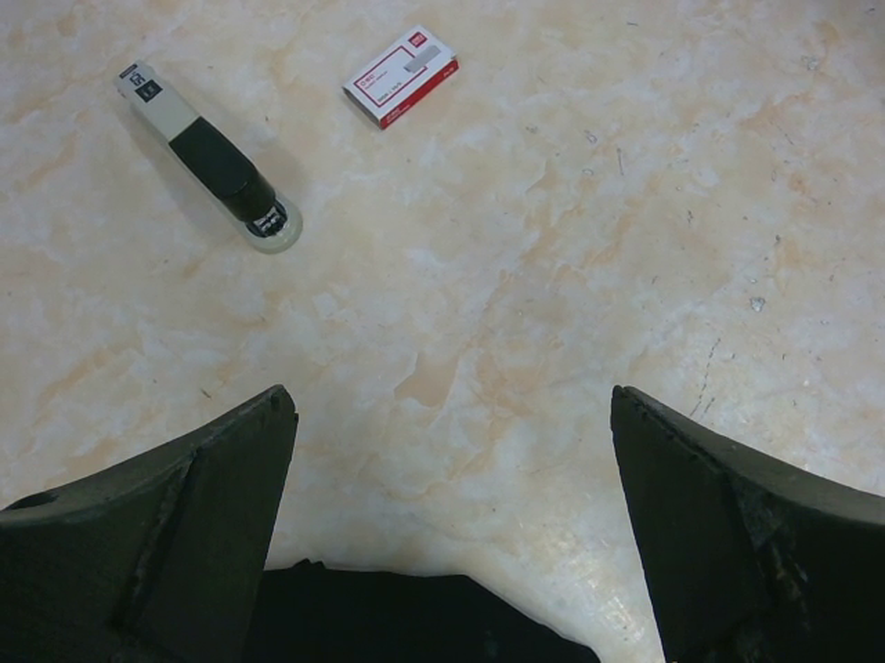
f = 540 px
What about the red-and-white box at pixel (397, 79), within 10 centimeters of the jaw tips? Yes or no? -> No.
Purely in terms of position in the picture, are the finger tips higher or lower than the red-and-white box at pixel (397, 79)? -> Lower.
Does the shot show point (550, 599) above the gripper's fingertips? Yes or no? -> No.
